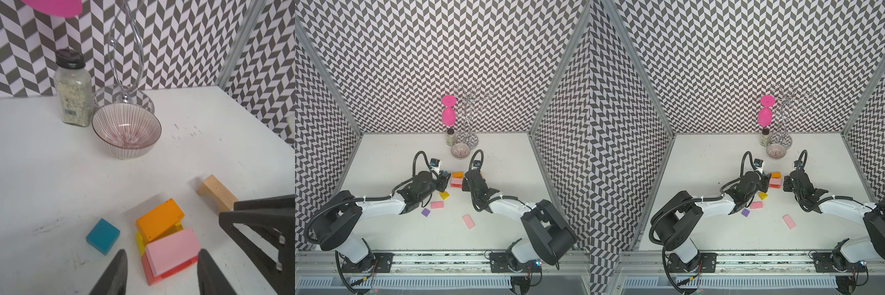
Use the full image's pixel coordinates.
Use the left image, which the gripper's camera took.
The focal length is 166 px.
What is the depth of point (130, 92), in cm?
36.9
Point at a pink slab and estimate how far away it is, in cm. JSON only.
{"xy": [172, 248], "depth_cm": 19.0}
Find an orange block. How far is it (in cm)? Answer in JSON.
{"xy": [159, 222], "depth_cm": 20.7}
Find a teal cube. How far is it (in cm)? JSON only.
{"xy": [103, 239], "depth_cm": 20.6}
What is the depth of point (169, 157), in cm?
34.4
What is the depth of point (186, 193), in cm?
29.8
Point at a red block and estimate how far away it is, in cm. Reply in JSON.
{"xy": [160, 277], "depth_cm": 18.7}
